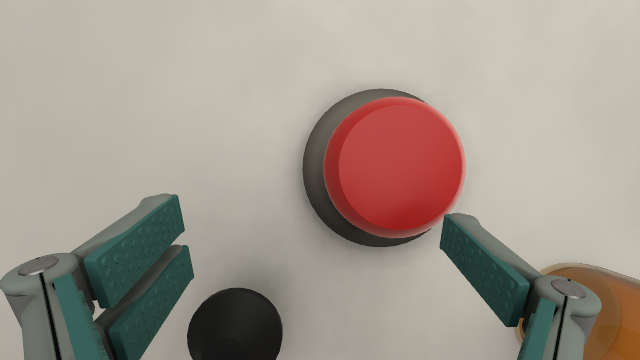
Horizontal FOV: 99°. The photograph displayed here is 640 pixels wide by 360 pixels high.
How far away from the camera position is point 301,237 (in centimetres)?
20.7

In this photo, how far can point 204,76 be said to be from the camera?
7.93 inches

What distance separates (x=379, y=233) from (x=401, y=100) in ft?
0.262

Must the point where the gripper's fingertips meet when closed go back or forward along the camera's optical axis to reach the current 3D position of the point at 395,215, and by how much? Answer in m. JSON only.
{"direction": "forward", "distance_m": 0.028}

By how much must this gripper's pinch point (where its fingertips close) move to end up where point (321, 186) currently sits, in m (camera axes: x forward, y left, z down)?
(0.065, -0.003, -0.021)

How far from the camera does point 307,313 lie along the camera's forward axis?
20.9cm

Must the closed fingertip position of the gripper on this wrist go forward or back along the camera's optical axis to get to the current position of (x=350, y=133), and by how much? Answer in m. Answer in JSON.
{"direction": "forward", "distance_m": 0.026}

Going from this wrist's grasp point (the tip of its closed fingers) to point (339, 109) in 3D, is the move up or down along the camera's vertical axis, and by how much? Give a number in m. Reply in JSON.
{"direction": "up", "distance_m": 0.076}

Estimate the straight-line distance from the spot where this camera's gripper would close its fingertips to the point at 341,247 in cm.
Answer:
8.5

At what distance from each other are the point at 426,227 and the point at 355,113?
80 millimetres

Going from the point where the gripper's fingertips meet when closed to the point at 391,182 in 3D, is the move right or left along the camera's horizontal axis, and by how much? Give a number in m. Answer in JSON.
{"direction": "right", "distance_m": 0.043}

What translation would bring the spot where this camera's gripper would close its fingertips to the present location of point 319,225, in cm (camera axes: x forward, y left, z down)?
(7.7, -0.2, 0.9)

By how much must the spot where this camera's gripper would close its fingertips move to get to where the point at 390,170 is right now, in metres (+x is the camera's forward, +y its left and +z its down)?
(0.025, -0.042, -0.031)

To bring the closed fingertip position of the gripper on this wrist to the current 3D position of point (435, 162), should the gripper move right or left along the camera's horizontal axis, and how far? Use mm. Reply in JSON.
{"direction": "right", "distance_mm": 69}

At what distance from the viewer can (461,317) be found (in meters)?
0.214

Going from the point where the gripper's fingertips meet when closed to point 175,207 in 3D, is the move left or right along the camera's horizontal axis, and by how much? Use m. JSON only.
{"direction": "left", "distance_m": 0.061}

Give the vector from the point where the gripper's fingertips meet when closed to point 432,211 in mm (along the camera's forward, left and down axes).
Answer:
(29, -68, -7)

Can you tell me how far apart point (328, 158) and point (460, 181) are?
78 mm

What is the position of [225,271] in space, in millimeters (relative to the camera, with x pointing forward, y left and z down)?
(206, 71, 69)

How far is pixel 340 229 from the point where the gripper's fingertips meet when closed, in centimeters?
7.1
